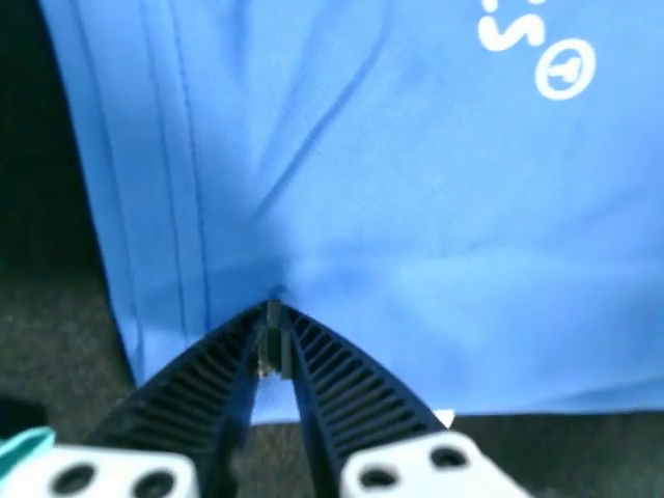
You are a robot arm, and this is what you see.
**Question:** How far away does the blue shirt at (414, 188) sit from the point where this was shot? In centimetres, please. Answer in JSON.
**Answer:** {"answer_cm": 13.4}

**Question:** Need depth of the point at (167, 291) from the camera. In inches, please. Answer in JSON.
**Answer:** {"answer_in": 5.7}

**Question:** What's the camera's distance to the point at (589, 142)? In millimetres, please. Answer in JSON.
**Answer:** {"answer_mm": 135}

